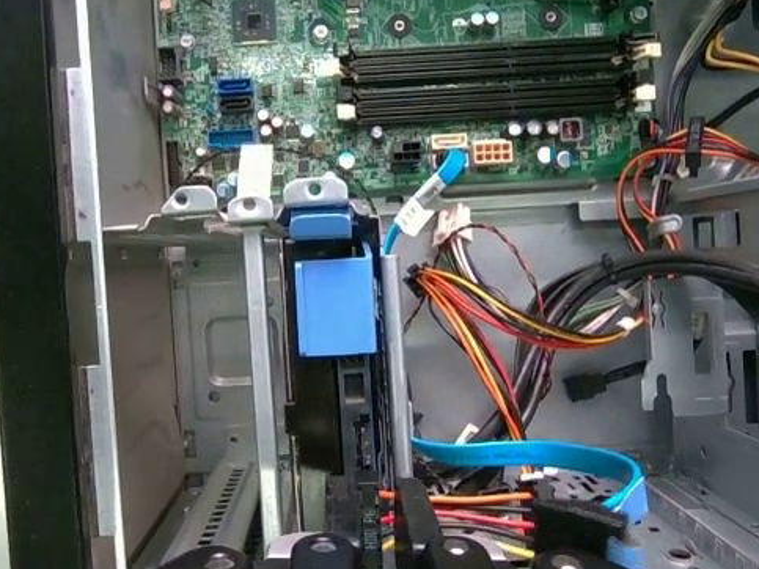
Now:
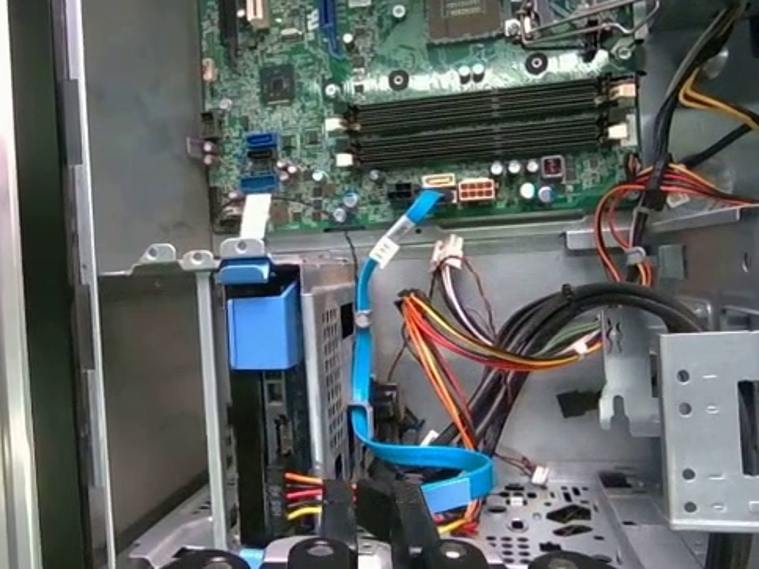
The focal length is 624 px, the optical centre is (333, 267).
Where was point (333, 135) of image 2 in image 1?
[323, 85]
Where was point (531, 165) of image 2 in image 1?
[552, 127]
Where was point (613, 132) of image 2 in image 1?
[641, 93]
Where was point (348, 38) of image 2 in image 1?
out of view
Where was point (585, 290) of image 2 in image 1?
[628, 260]
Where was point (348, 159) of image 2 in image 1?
[350, 111]
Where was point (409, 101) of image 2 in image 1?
[412, 50]
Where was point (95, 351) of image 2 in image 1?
[99, 338]
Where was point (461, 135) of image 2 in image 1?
[473, 91]
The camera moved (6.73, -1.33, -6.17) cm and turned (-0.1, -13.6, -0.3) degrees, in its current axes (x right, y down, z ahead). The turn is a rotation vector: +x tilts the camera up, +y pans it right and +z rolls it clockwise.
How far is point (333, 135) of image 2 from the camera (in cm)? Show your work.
In image 1: (323, 85)
Lens distortion: small
Without the rotation = (323, 85) rotated by (0.1, 13.6, 0.3) degrees = (474, 80)
Shift in x = 474 − 333 = 141 px
Pixels from centre = 474 − 333 = 141 px
Depth = (focal length × move right − pixels from centre × move ahead) / shift = (624 × 6.73 − 141 × (-6.17)) / 141 = (4199.52 − (-869.97)) / 141 = 5069.49 / 141 = 36.0 cm
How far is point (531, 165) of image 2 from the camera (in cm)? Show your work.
In image 1: (552, 127)
Lens distortion: small
Without the rotation = (552, 127) rotated by (0.1, 13.6, 0.3) degrees = (738, 110)
Shift in x = 738 − 531 = 207 px
Pixels from centre = 738 − 333 = 405 px
Depth = (focal length × move right − pixels from centre × move ahead) / shift = (624 × 6.73 − 405 × (-6.17)) / 207 = (4199.52 − (-2498.85)) / 207 = 6698.37 / 207 = 32.4 cm
